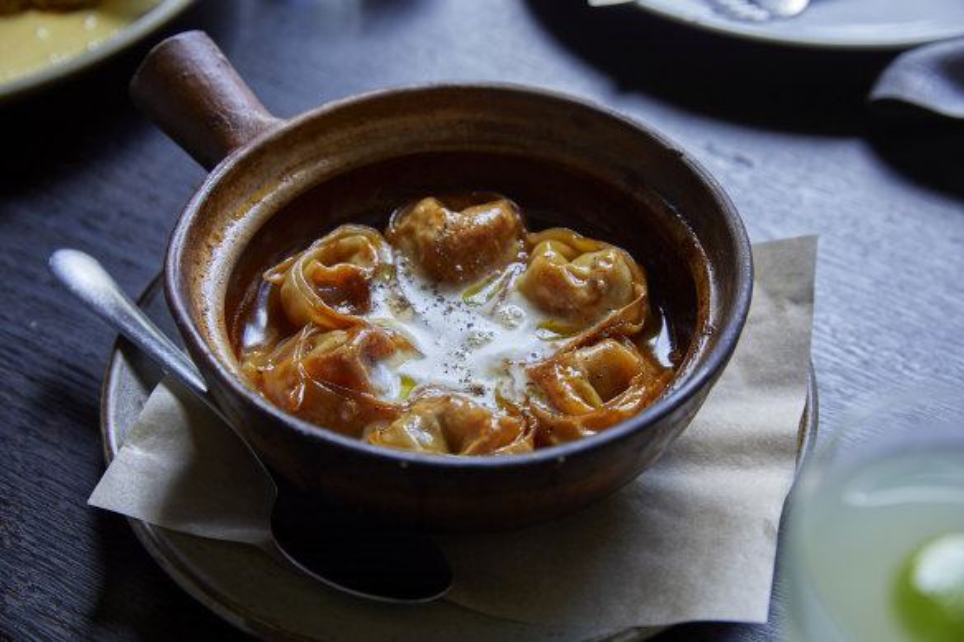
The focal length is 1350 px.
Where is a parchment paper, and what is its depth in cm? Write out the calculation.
Location: (580, 553)
Edges: (94, 504), (793, 474)
Size in the image = sqrt((793 - 94)^2 + (504 - 474)^2) = 700 px
Real size: about 20.1 cm
Depth = focal length * real size / size in the image = 1350 * 20.1 / 700 = 38.8 cm
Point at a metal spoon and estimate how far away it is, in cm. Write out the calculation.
Location: (291, 510)
Edges: (53, 253), (433, 599)
Size in the image = sqrt((433 - 53)^2 + (599 - 253)^2) = 514 px
Real size: about 14.4 cm
Depth = focal length * real size / size in the image = 1350 * 14.4 / 514 = 37.8 cm
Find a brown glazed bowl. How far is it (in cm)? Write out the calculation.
Location: (418, 160)
Edges: (136, 101), (730, 349)
Size in the image = sqrt((730 - 136)^2 + (349 - 101)^2) = 644 px
Real size: about 20.2 cm
Depth = focal length * real size / size in the image = 1350 * 20.2 / 644 = 42.3 cm
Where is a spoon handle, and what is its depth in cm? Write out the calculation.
Location: (122, 312)
Edges: (55, 251), (207, 391)
Size in the image = sqrt((207 - 55)^2 + (391 - 251)^2) = 207 px
Real size: about 6.8 cm
Depth = focal length * real size / size in the image = 1350 * 6.8 / 207 = 44.3 cm
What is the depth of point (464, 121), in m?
0.442
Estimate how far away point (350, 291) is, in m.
0.433
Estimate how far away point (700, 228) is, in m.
0.405
